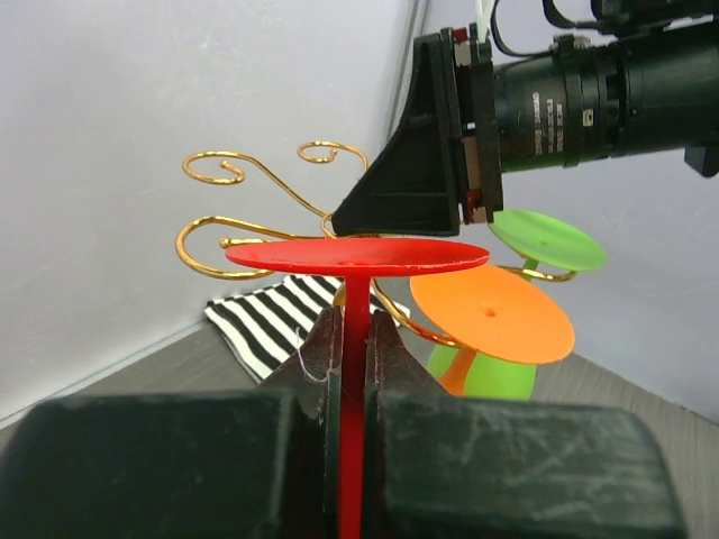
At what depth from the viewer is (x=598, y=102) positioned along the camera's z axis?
7.96 inches

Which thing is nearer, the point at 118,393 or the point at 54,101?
the point at 54,101

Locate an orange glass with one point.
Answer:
(491, 314)

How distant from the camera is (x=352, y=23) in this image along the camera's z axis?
67.1 cm

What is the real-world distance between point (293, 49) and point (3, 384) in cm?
53.7

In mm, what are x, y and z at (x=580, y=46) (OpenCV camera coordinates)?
(105, -107, 207)

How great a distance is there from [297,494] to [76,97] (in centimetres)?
49.2

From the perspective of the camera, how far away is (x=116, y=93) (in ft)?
1.451

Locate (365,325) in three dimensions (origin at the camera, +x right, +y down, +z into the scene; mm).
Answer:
(2, 15, 119)

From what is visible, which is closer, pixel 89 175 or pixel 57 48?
pixel 57 48

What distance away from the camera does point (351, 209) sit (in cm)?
26.6

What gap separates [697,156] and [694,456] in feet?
1.846

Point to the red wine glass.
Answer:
(357,255)

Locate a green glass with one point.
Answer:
(547,238)

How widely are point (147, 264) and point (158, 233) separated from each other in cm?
4.3

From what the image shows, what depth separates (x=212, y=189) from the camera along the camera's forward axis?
59.4 cm

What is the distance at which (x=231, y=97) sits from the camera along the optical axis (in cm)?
55.5

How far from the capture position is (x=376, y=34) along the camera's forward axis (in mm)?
731

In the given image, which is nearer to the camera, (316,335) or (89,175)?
(316,335)

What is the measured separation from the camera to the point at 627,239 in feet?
2.314
